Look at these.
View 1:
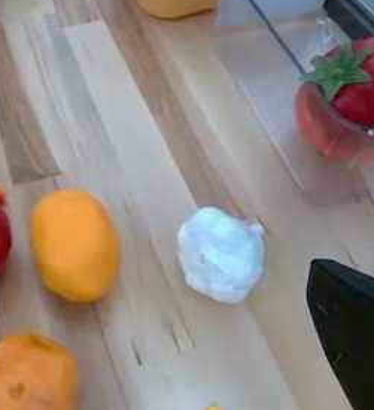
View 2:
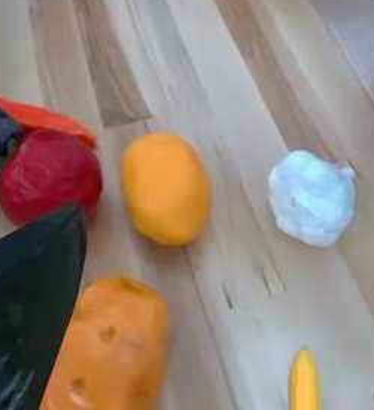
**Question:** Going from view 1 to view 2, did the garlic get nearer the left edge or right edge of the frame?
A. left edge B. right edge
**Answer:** B

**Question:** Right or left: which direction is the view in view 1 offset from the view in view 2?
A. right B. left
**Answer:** A

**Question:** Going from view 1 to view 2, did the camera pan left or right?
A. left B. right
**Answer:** A

